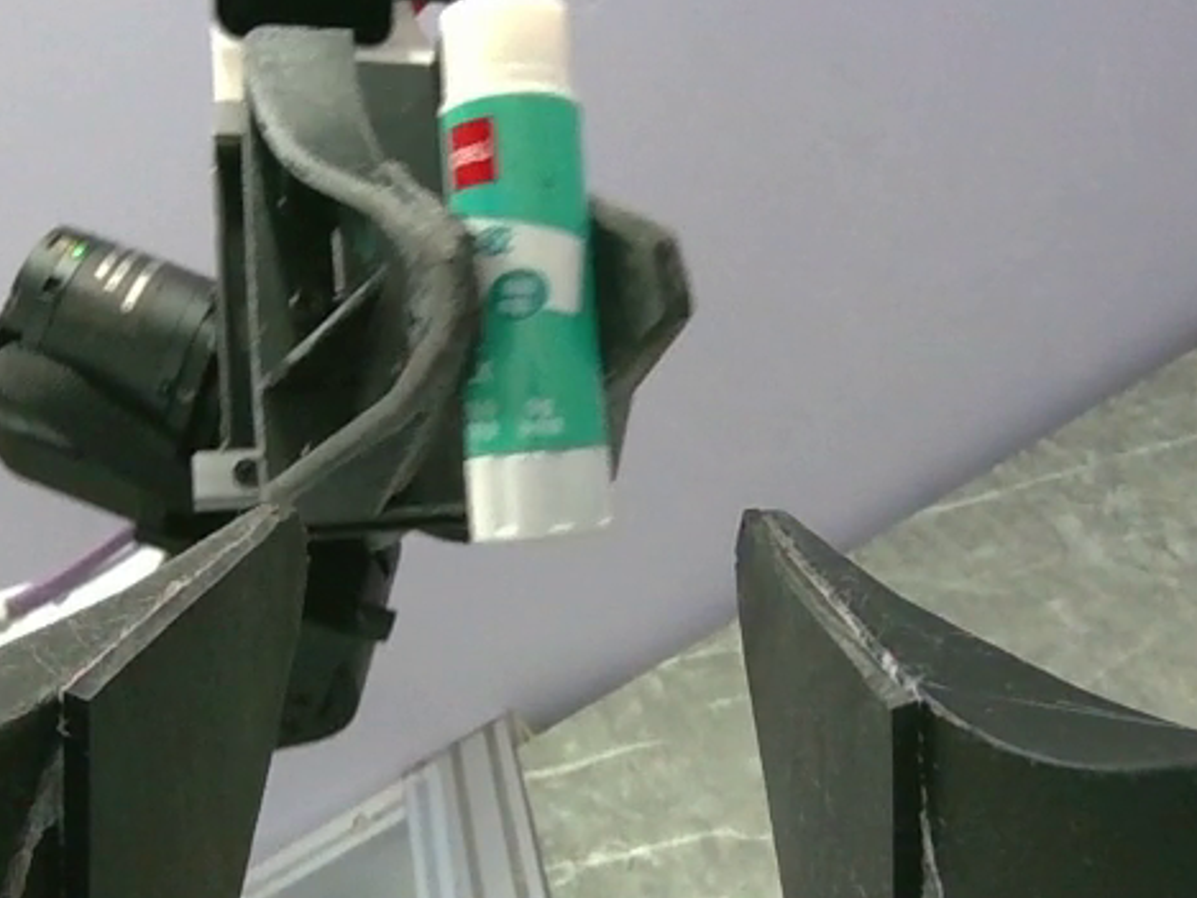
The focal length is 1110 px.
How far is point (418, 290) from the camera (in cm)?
15.2
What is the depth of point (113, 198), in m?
0.640
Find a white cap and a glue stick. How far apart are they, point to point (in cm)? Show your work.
White cap: pixel (502, 29), depth ≈ 14.8 cm
Glue stick: pixel (510, 116), depth ≈ 14.6 cm
Gap in the image plane ≈ 1.2 cm
Depth gap = 14.8 − 14.6 = 0.2 cm
Straight-line distance = √(gap in the image plane² + depth gap²) = √(1.2² + 0.2²) = 1.2 cm
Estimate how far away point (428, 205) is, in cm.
15.7
